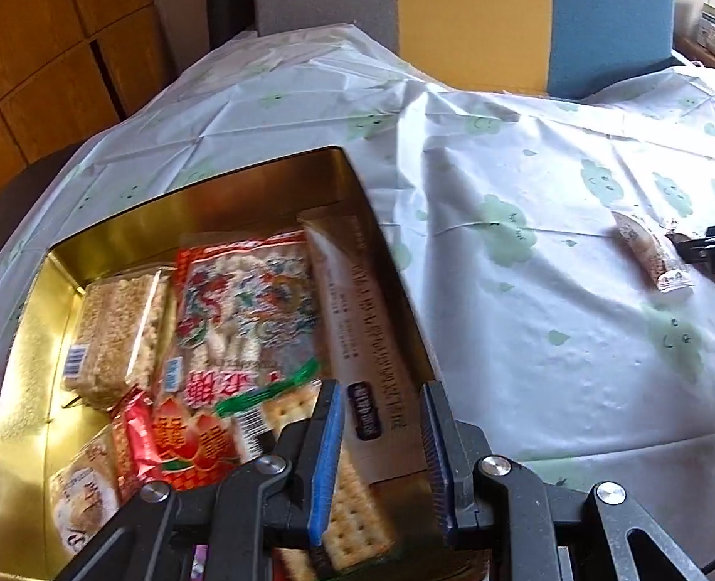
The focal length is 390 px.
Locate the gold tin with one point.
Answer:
(22,354)

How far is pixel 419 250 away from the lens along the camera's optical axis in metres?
0.26

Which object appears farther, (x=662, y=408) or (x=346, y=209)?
(x=346, y=209)

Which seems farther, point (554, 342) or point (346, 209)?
point (346, 209)

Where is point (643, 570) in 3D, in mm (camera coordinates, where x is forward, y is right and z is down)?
(41, 50, 51)

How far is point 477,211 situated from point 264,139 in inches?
9.54

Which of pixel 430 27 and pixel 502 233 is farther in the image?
pixel 430 27

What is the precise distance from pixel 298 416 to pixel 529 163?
290mm

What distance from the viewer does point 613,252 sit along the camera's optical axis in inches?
9.56

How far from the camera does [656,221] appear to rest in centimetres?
25.5

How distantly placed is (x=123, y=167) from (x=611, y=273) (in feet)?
1.79

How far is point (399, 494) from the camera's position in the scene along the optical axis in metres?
0.16

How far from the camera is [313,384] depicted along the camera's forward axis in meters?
0.18

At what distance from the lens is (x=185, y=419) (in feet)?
0.62

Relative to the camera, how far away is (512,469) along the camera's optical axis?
0.240ft

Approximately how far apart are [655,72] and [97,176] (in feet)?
3.99

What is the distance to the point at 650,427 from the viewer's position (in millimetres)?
162

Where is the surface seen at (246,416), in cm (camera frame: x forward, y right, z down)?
(17.0, -5.3, 5.9)
